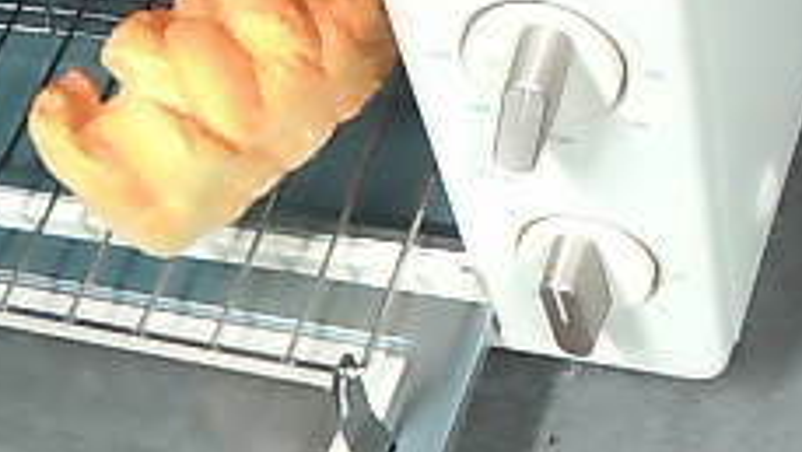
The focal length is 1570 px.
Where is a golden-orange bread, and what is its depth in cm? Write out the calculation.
Position in the image: (236, 78)
Edges: (164, 9), (297, 167)
Apparent span = √((297 - 164)² + (167 - 9)²) = 207 px
Actual span ≈ 5.4 cm
Distance = focal length · actual span / apparent span = 1570 · 5.4 / 207 = 41.0 cm
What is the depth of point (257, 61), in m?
0.407
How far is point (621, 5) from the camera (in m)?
0.319
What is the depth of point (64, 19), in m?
0.540
